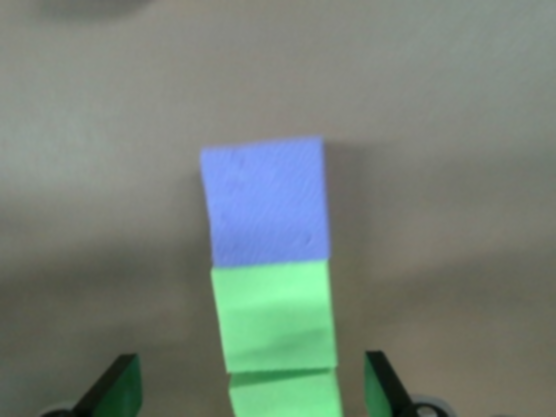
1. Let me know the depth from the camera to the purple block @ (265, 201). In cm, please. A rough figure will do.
about 19 cm
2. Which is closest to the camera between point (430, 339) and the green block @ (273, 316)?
the green block @ (273, 316)
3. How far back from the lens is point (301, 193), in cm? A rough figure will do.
about 18 cm
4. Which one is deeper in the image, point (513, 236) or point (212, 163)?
point (513, 236)
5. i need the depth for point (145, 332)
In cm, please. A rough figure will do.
about 27 cm
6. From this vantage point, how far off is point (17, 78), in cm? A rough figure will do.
about 25 cm
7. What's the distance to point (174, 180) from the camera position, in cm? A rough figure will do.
about 25 cm
